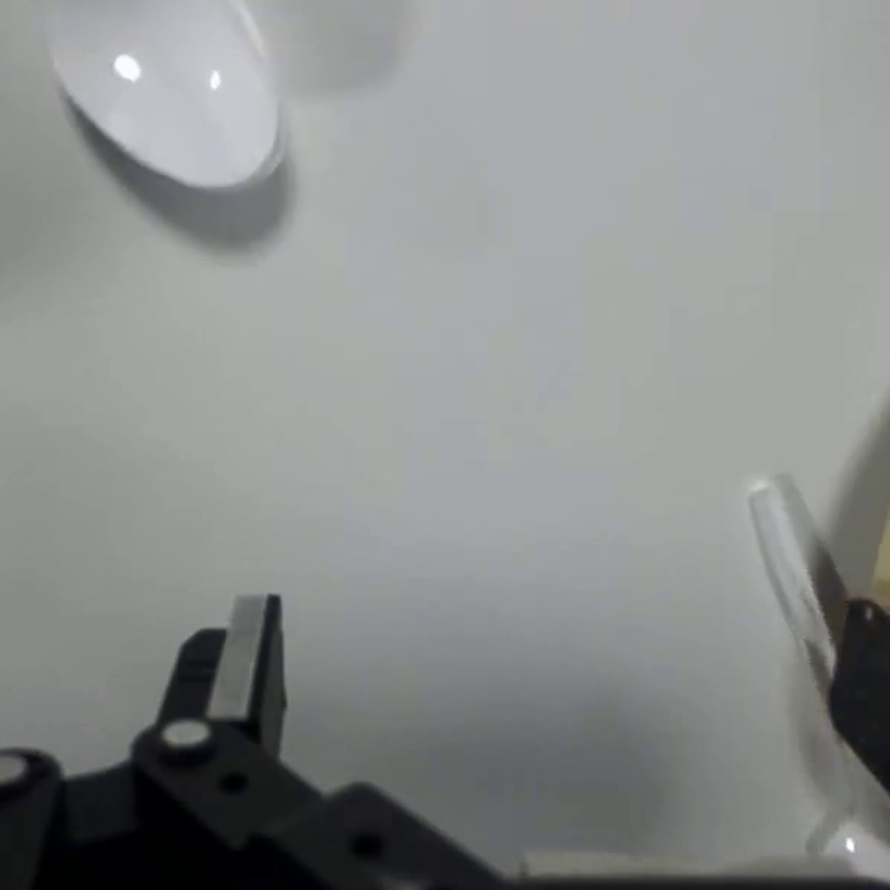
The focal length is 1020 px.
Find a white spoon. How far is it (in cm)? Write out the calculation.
Position in the image: (161, 64)
Endpoints: (61, 80), (274, 80)
Size in the image = 274 - 61 = 213 px
True size ≈ 4.1 cm
Depth = focal length · true size / size in the image = 1020 · 4.1 / 213 = 19.6 cm
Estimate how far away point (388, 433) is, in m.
0.248
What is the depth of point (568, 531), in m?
0.260
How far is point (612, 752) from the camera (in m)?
0.297
